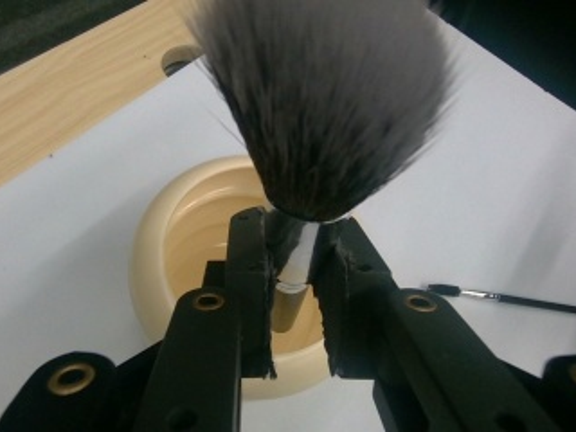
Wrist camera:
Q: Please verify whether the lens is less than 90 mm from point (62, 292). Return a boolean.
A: false
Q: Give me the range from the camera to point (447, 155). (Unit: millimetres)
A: 341 mm
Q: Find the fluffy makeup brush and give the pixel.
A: (324, 99)
